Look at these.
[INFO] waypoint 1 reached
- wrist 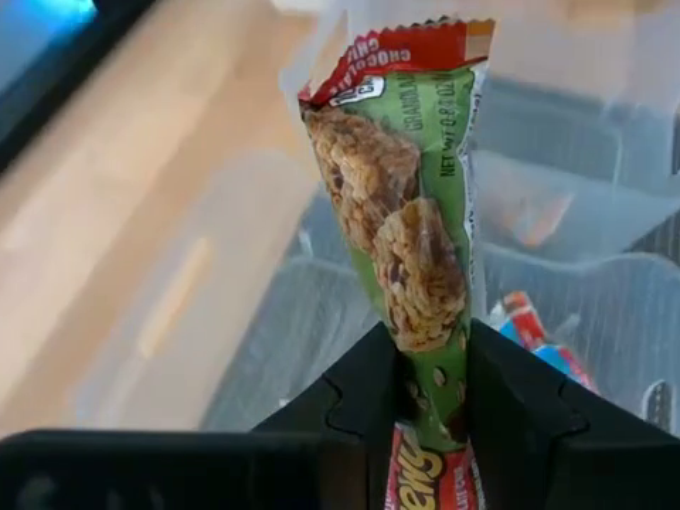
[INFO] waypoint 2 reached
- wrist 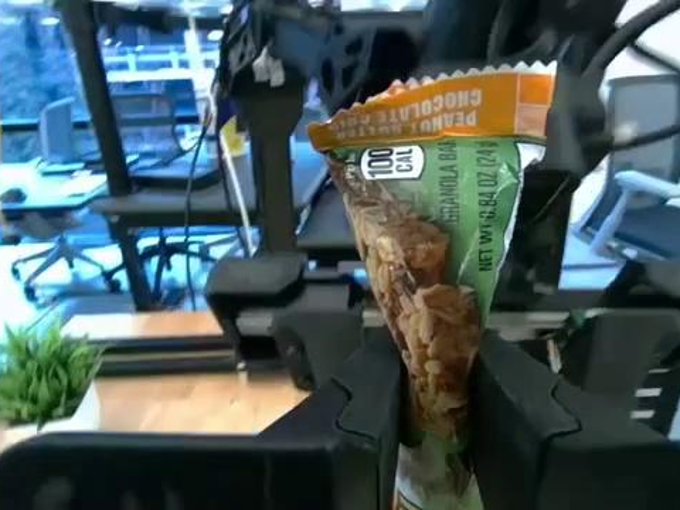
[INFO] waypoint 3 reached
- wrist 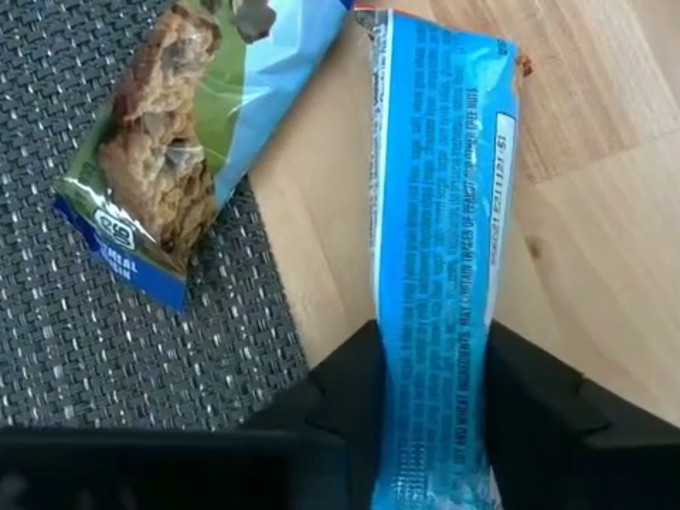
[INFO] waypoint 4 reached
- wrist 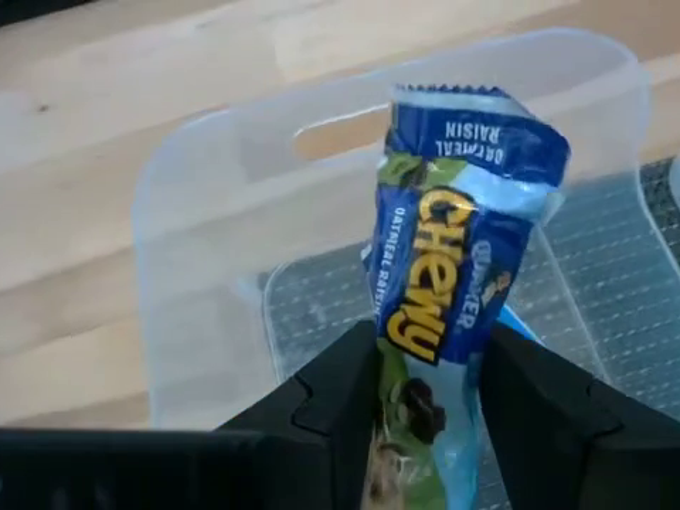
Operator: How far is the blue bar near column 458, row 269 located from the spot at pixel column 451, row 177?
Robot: It comes to 1.6 cm.
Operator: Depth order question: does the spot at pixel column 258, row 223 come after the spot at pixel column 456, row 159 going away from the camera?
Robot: yes
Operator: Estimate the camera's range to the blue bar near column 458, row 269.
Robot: Approximately 7.8 cm.
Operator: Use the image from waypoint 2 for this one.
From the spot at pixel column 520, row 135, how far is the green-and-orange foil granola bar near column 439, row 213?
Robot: About 1.9 cm apart.
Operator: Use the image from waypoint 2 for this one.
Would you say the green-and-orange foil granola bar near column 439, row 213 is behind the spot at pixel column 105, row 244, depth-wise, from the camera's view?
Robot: no
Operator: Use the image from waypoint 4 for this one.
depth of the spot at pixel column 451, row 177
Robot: I'd estimate 7.7 cm.
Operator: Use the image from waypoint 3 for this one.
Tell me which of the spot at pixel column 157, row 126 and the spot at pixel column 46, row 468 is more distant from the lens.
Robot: The spot at pixel column 157, row 126 is further.
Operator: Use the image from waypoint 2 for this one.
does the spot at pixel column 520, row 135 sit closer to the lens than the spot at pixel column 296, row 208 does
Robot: yes
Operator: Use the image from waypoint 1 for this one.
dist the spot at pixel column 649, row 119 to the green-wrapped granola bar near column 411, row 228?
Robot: Looks like 32.4 cm.
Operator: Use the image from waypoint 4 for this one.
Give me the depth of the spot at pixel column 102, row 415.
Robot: The camera is 18.5 cm from the spot at pixel column 102, row 415.
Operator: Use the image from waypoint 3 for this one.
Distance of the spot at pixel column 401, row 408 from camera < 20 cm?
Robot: yes
